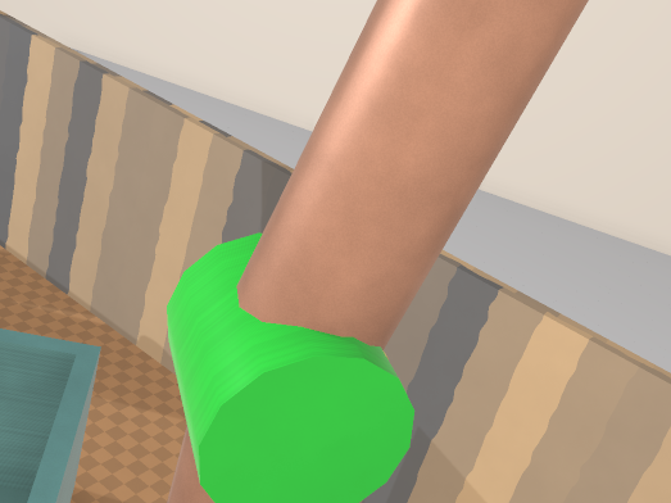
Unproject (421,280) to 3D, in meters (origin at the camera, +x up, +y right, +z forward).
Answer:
(-0.013, 0.039, 0.375)

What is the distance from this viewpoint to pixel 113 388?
0.676 m

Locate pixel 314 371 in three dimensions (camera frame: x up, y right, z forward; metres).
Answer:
(-0.051, -0.009, 0.349)

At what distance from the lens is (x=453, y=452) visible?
2.584 feet

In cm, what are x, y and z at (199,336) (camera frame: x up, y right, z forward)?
(-4.0, -6.4, 38.7)

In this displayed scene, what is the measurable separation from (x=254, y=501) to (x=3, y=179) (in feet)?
2.809

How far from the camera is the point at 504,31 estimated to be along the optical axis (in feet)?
1.034

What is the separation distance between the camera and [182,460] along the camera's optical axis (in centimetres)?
42.3

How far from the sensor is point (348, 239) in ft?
1.139

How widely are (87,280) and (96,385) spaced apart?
39.6 cm

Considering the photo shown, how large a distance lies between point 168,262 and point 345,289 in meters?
0.630

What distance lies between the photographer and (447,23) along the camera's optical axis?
0.317 meters

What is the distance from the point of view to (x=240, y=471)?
1.198 ft

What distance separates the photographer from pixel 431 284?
762mm

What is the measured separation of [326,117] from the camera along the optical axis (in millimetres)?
358

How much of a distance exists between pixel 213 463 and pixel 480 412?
1.474 feet
